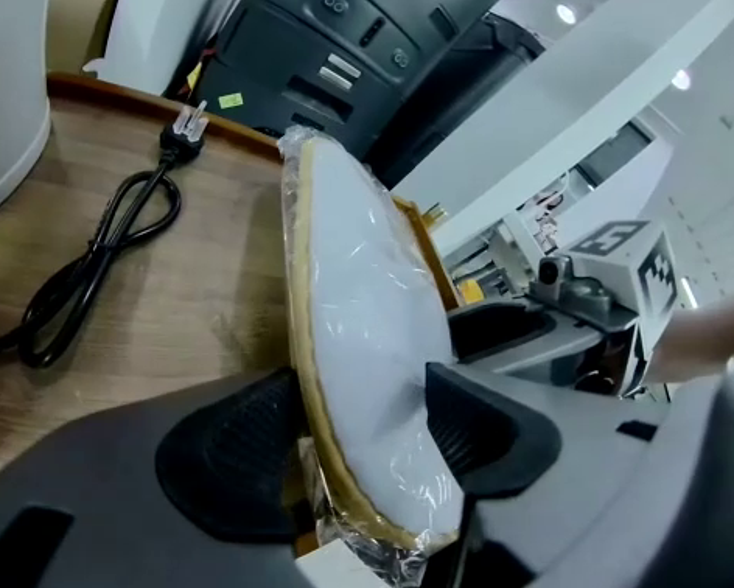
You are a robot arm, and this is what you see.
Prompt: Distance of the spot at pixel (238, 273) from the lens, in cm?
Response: 13.8 centimetres

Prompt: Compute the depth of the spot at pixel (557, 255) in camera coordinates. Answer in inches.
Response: 6.0 inches

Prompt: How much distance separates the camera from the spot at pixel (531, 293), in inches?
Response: 7.0 inches

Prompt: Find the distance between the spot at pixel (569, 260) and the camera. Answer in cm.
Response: 14.5 centimetres

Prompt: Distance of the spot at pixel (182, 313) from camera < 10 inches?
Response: yes

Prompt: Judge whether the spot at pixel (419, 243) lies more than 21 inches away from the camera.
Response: no

